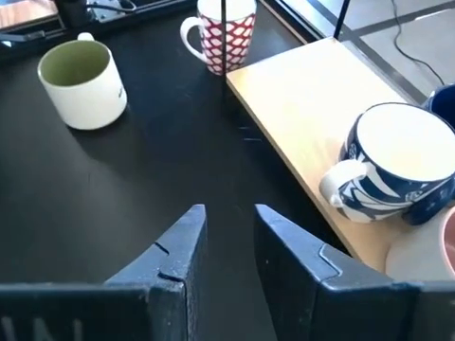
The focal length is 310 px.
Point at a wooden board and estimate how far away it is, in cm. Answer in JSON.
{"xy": [7, 15], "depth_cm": 63.1}
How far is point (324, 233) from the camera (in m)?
0.37
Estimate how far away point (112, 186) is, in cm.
40.6
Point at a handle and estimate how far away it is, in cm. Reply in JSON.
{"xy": [348, 170], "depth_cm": 24.7}
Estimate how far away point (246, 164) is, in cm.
42.0
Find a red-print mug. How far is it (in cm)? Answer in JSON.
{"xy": [211, 34], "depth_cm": 44.6}
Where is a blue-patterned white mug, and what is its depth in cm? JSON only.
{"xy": [392, 176], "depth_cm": 23.4}
